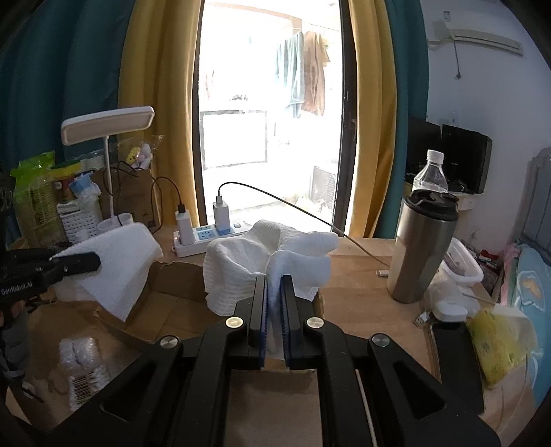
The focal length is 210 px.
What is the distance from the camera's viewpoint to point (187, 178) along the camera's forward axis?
22.10 inches

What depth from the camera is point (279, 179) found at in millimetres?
1701

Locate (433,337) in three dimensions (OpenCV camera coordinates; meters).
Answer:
(0.219, 0.156, 0.201)

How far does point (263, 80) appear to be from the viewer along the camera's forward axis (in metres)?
1.34

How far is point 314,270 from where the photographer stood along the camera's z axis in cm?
13.5

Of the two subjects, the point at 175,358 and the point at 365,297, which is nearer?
the point at 175,358

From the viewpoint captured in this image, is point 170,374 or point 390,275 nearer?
point 170,374

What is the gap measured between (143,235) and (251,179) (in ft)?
5.13

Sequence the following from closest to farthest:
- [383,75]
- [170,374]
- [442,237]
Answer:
[170,374]
[442,237]
[383,75]

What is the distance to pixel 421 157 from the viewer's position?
4.074 feet

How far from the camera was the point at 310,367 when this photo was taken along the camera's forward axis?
2.62 inches

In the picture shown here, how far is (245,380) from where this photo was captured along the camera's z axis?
18.7cm

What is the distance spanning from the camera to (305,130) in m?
1.50

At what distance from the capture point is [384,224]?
40.09 inches

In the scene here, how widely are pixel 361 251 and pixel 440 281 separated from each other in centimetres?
18.5

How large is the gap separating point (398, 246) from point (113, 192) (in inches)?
21.69

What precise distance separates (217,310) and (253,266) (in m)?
0.04

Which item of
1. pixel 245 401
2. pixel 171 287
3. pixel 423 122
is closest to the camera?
pixel 245 401

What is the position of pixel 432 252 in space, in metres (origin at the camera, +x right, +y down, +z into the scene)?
(0.214, 0.039, 0.230)

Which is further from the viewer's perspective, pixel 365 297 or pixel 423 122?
pixel 423 122

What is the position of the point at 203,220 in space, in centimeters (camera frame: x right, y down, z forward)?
(-26.2, -1.3, 74.3)

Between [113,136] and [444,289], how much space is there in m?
0.89

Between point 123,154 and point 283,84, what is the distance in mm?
1353
